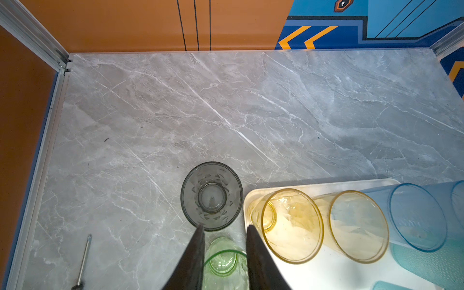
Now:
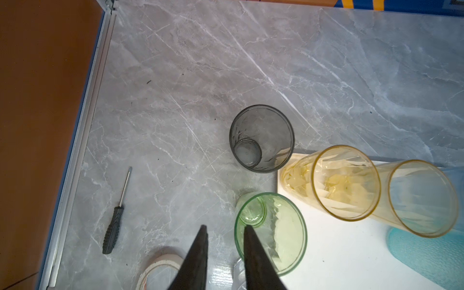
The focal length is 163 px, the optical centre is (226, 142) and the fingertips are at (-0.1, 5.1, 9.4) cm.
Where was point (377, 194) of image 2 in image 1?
[321, 230]
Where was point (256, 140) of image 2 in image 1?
[219, 183]
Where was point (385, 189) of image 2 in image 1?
[326, 223]
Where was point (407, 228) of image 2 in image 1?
[352, 258]
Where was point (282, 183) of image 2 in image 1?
[249, 221]
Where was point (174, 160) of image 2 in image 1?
[138, 218]
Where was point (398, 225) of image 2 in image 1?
[345, 256]
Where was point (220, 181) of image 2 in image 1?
[188, 231]
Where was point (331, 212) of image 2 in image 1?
[283, 257]
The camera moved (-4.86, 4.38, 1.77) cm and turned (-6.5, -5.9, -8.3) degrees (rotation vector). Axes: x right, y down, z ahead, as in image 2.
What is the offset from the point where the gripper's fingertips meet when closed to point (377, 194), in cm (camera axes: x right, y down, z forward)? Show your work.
In image 1: (321, 230)
Lens distortion: small
Without the rotation = (321, 230) rotated by (6.5, 5.9, 8.3) degrees = (326, 226)
Disparity in x = 326 - 377 = -51 px
Pixels from centre = 326 - 226 = 100 px
Depth = (focal length * move right - pixels from centre * move ahead) / disparity = (163 * (-4.86) - 100 * 1.77) / (-51) = (-792.18 - 177) / (-51) = -969.18 / (-51) = 19.0 cm
Right of the camera ~ 17.7 cm
Down from the camera ~ 5.7 cm
From the fingertips = (right, down, depth) - fingertips = (17.7, 5.7, 19.0) - (-0.1, 5.1, 9.4) = (17.8, 0.6, 9.6) cm
If I closed now, would that point be between the fingertips? no
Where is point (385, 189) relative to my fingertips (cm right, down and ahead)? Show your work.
In image 1: (326, 223)
Lens distortion: small
Without the rotation = (326, 223) rotated by (6.5, 5.9, 8.3) degrees = (332, 220)
Disparity in x = 332 - 385 = -53 px
Pixels from centre = 332 - 226 = 106 px
Depth = (focal length * move right - pixels from centre * move ahead) / disparity = (163 * (-4.86) - 106 * 1.77) / (-53) = (-792.18 - 187.62) / (-53) = -979.8 / (-53) = 18.5 cm
Right of the camera ~ 18.1 cm
Down from the camera ~ 5.0 cm
From the fingertips = (right, down, depth) - fingertips = (18.1, 5.0, 18.5) - (-0.1, 5.1, 9.4) = (18.2, -0.1, 9.1) cm
If I closed now, would that point be between the fingertips? no
